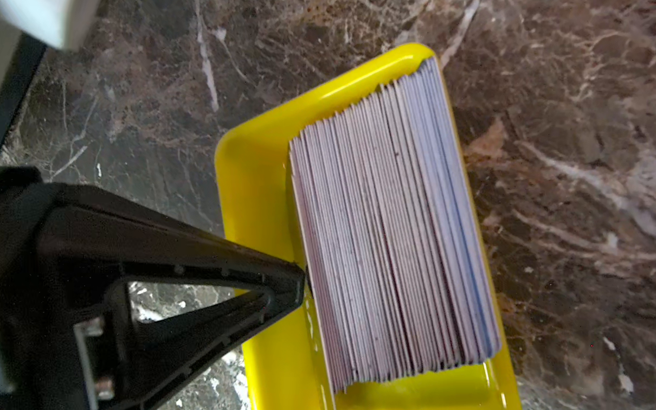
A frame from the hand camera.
the point at (x=144, y=326) compared to the point at (x=415, y=219), nearer ... the point at (x=415, y=219)
Distance (the point at (x=165, y=353), the point at (x=415, y=219)) ... 9 centimeters
viewer distance to the point at (x=335, y=245) ... 12 centimeters
